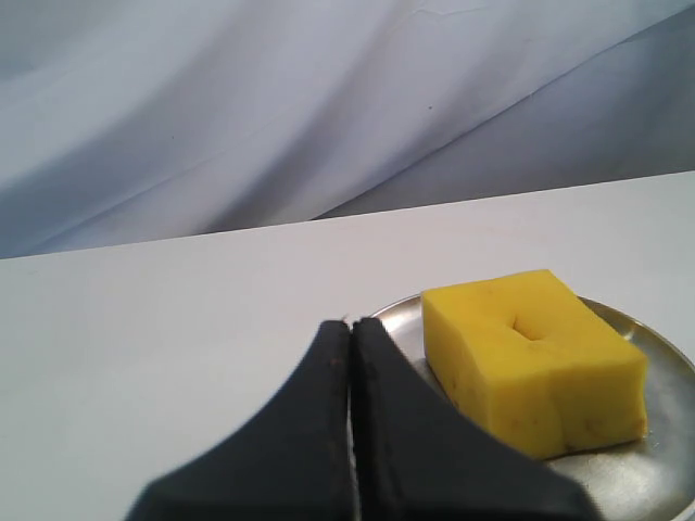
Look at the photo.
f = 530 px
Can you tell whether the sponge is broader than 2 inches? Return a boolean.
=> true
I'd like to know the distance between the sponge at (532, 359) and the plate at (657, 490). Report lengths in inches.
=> 2.8 inches
